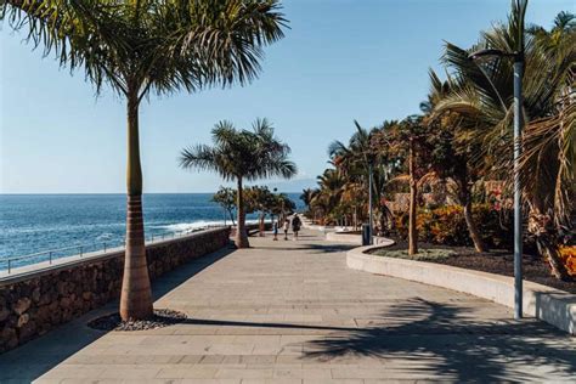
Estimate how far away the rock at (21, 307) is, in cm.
643.0
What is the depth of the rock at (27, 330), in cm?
652.3
